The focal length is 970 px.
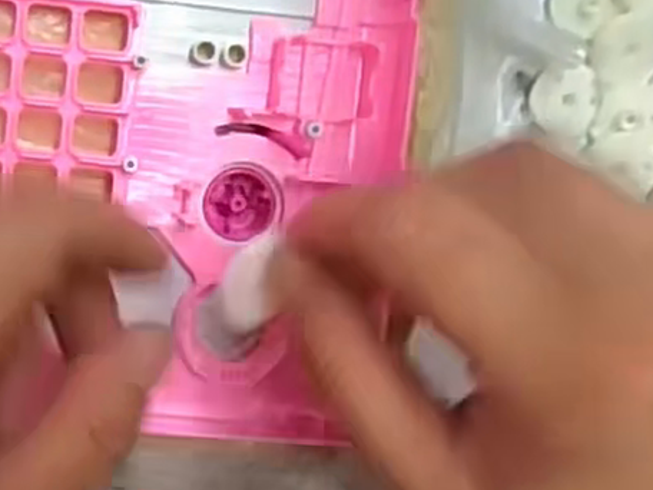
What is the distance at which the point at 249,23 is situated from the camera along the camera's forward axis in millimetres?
272

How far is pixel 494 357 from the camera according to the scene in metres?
0.178

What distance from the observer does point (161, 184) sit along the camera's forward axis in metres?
0.268

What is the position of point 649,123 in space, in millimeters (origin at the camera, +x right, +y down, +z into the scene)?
(97, -38, 333)

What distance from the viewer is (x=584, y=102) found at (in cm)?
32.7

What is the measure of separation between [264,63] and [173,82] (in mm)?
26

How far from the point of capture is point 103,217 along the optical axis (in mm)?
192

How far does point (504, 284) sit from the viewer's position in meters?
0.179

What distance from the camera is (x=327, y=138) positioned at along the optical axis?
28.2cm

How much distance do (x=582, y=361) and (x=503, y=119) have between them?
162 mm

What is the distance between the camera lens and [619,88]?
0.329 meters

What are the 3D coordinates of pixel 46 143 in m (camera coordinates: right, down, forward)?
(-0.078, -0.028, 0.262)

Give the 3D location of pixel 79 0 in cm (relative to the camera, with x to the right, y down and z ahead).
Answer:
(-6.6, -6.6, 25.3)

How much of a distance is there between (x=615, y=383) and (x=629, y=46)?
17.9cm

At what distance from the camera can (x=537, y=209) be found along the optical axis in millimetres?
197
